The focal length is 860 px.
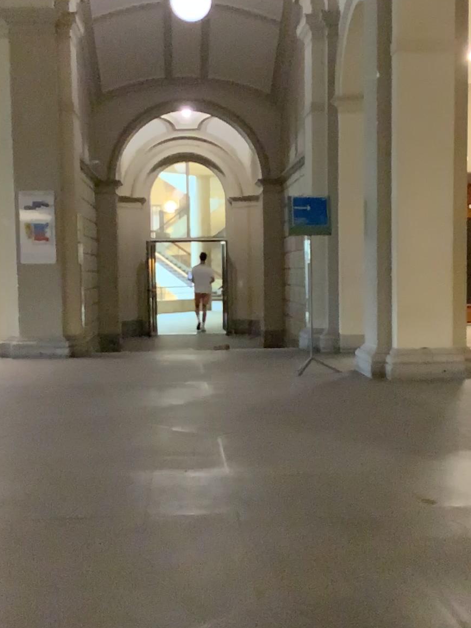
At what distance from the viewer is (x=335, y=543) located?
10.9 feet

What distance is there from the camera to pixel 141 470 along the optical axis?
4.51m

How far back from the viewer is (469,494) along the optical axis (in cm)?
397

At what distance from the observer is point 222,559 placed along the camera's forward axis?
10.4ft

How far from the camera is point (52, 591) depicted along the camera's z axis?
2874 millimetres

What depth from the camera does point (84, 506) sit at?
3.86m

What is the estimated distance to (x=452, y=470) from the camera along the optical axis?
4416 mm
